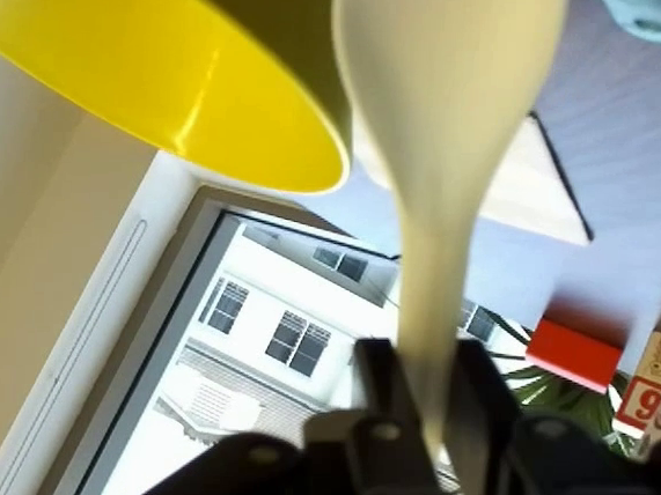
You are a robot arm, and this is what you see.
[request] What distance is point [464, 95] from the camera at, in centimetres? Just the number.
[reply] 14.5
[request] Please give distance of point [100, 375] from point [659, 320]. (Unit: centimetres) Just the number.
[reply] 130.4
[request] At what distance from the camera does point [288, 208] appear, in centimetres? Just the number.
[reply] 159.5
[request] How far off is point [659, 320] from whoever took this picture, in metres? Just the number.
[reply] 0.514
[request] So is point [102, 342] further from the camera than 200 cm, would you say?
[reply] no
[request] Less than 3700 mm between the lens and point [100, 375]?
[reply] yes
